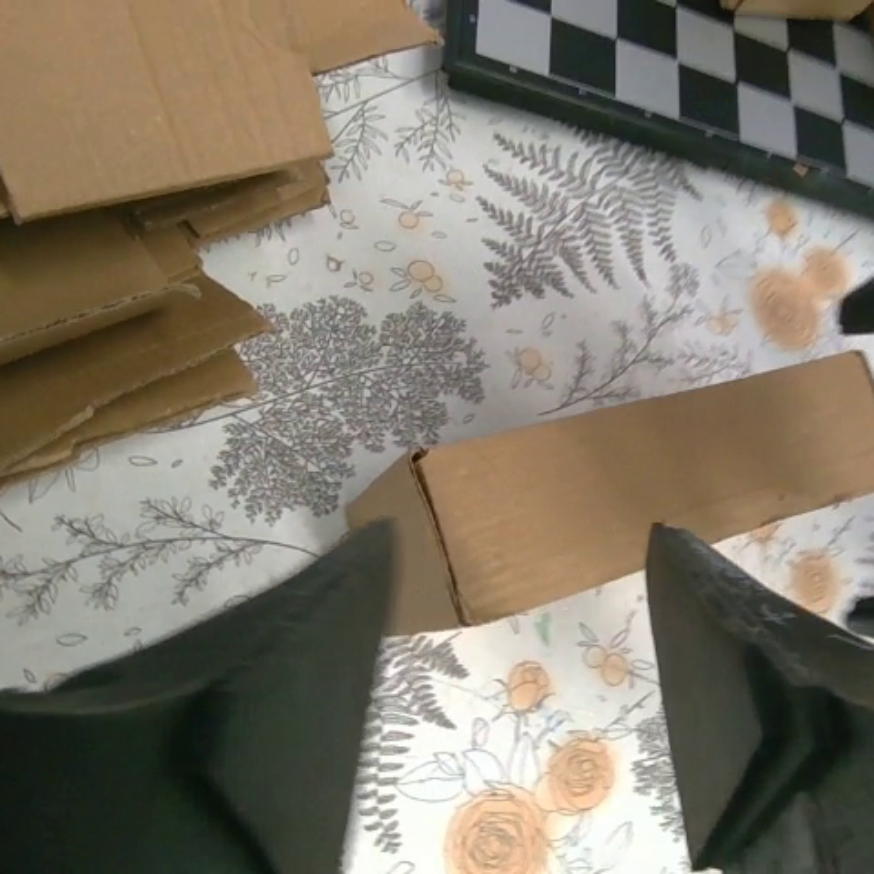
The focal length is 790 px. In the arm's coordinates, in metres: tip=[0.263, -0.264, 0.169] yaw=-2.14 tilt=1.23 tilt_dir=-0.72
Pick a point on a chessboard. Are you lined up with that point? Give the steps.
Chessboard: pixel (758, 95)
Going straight down, the gripper lands at: (359, 625)
Gap right in the image ≈ 0.186 m
Gap up in the image ≈ 0.281 m
Image right, in the arm's axes = (cos(yaw), sin(yaw)) = (cos(-2.14), sin(-2.14)) = (-0.539, -0.842)
Image up, in the arm's axes = (-sin(yaw), cos(yaw)) = (0.842, -0.539)
Move = gap right × image right + gap up × image up = 0.186 × (-0.539, -0.842) + 0.281 × (0.842, -0.539) = (0.136, -0.308) m
Target = tip + move = (0.263, -0.264) + (0.136, -0.308) = (0.399, -0.572) m
Distance to move = √(0.136² + (-0.308)²) = 0.337 m
Lined up (within 0.02 m)? 0.337 ≥ 0.02, so no
